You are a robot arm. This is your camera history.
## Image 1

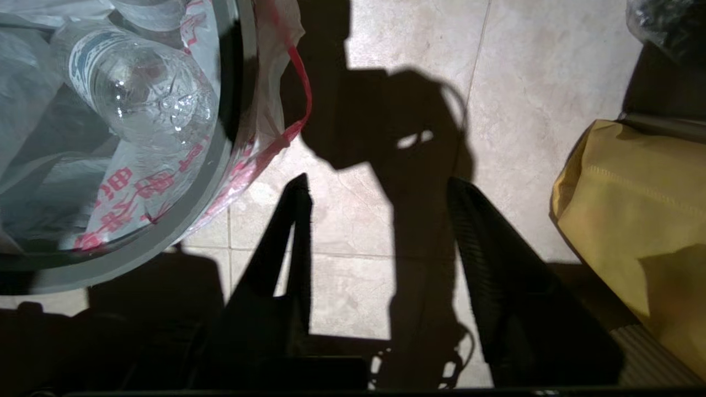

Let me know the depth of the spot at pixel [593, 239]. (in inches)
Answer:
18.9 inches
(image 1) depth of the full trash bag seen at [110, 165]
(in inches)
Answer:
9.6 inches
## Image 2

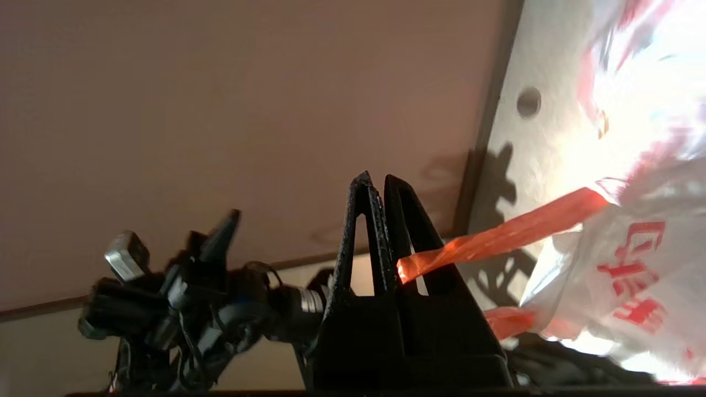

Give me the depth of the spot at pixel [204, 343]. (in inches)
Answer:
18.8 inches
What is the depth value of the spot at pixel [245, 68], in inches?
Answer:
23.0 inches
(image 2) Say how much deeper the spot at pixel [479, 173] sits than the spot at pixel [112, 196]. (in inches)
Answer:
11.2 inches
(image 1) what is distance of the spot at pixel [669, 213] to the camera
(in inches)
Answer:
15.0 inches
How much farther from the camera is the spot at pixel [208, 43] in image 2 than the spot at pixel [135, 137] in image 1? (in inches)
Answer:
11.9 inches
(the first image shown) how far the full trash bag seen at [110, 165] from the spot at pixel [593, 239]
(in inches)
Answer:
21.8 inches
